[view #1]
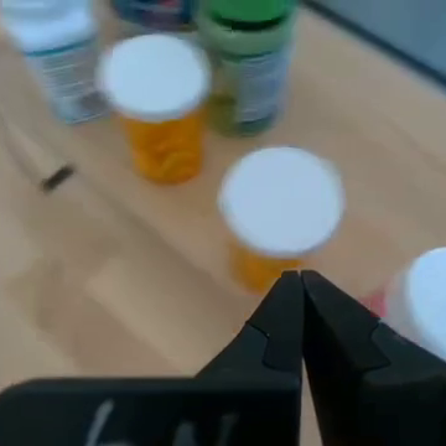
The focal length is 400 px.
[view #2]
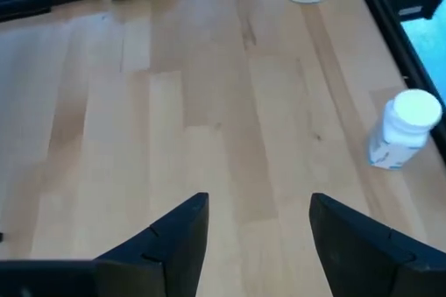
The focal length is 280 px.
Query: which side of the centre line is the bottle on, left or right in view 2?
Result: Right.
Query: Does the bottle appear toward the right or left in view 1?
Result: Left.
